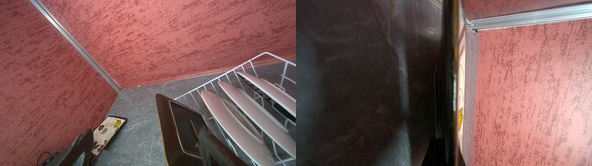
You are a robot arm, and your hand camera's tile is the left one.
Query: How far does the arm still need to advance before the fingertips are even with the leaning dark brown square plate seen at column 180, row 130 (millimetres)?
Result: 121 millimetres along the approach axis.
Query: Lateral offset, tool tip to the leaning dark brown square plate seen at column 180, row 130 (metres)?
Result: It's 0.089 metres to the right.
